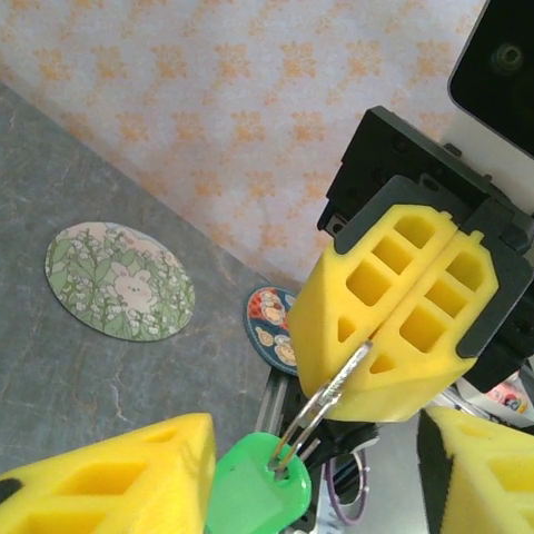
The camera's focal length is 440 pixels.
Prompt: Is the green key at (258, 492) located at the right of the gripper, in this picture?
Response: Nope

